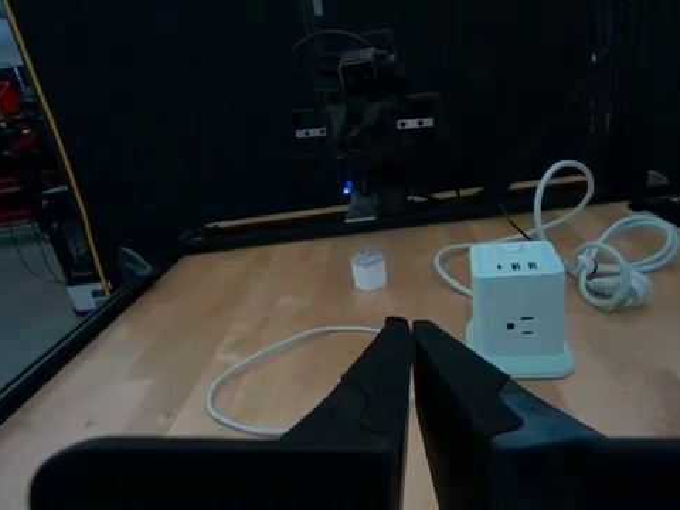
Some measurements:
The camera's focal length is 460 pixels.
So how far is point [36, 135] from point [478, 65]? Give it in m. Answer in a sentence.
The distance is about 2.557 meters.

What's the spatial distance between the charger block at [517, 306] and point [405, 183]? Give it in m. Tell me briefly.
Roughly 0.413 meters in a straight line.

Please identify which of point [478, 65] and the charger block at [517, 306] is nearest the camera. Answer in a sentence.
The nearer one is the charger block at [517, 306].

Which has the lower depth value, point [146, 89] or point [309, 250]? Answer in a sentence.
That would be point [309, 250].

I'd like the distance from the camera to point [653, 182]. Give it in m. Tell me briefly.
Approximately 0.690 meters.

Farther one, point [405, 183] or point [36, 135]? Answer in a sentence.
Point [36, 135] is more distant.

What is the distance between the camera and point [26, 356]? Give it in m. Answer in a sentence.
Point [26, 356] sits about 2.439 meters away.

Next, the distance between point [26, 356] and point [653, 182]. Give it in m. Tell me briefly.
Roughly 2.821 meters.

